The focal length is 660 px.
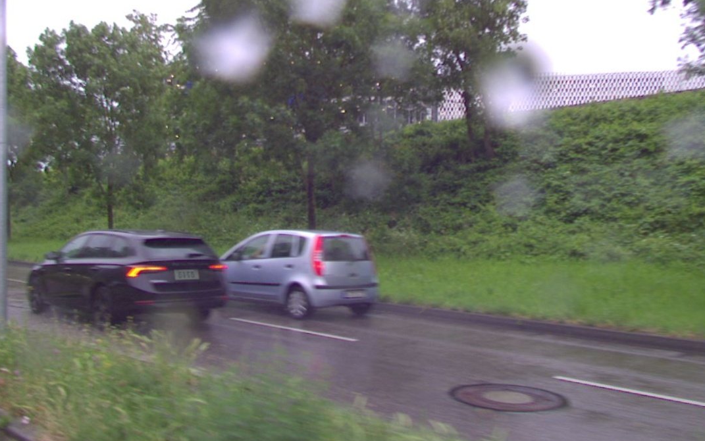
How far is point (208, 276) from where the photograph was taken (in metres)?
8.54

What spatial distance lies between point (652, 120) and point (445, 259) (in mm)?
10281

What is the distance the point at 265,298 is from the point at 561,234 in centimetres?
1256

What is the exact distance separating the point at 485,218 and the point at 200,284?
604 inches

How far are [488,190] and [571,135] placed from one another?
3.95 metres

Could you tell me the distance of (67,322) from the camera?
1058cm

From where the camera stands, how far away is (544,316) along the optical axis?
34.9 ft

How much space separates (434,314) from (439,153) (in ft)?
57.0

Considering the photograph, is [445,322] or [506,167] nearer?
[445,322]

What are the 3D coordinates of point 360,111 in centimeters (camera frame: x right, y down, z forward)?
(24, -305, 1887)

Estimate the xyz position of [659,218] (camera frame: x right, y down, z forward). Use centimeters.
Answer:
(842, -7, 1810)

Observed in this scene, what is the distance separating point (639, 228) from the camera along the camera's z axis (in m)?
18.5

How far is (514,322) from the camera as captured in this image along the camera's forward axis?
35.4 ft

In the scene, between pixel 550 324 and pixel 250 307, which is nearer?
pixel 250 307

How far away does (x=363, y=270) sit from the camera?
10.3 metres

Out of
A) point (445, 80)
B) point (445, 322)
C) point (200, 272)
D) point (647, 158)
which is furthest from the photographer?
point (445, 80)

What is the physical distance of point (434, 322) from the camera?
11.8m

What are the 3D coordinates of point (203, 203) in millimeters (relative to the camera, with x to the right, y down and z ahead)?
(-8720, -941, 38243)

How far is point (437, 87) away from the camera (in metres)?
23.6

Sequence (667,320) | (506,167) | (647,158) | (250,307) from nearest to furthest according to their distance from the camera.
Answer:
(250,307), (667,320), (647,158), (506,167)

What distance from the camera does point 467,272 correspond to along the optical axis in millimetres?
16333

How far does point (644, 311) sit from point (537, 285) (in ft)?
8.34

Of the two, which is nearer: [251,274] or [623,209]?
[251,274]
